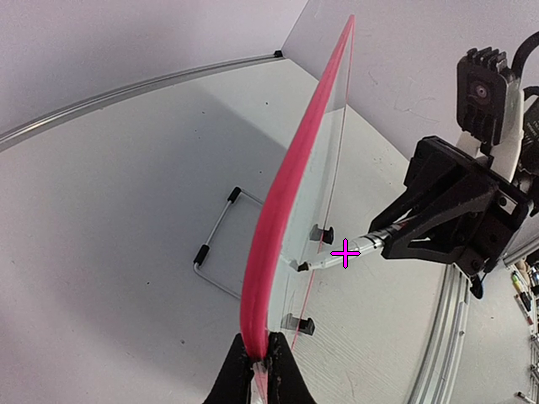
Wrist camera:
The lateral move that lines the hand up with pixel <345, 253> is 4.1 centimetres to the right.
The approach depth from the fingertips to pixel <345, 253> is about 5.0 centimetres.
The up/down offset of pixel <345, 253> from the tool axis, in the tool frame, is 0.2 centimetres up.
